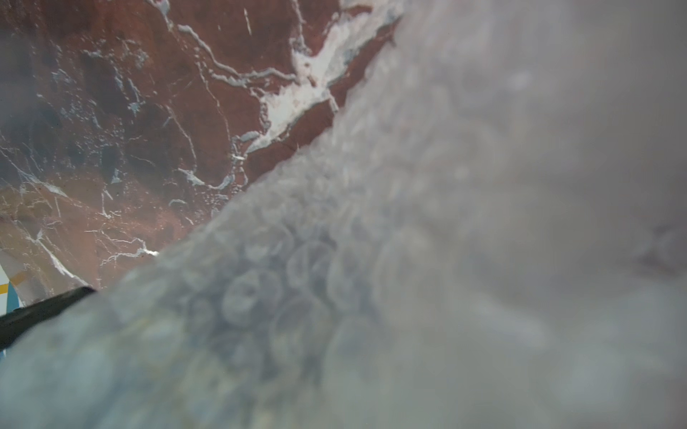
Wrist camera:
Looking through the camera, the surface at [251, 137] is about 114 millimeters away.
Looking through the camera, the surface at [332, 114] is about 96 millimeters away.
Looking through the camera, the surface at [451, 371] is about 73 millimeters away.
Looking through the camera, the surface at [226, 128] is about 118 millimeters away.
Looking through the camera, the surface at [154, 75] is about 126 millimeters away.
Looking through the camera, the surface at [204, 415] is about 57 millimeters away.
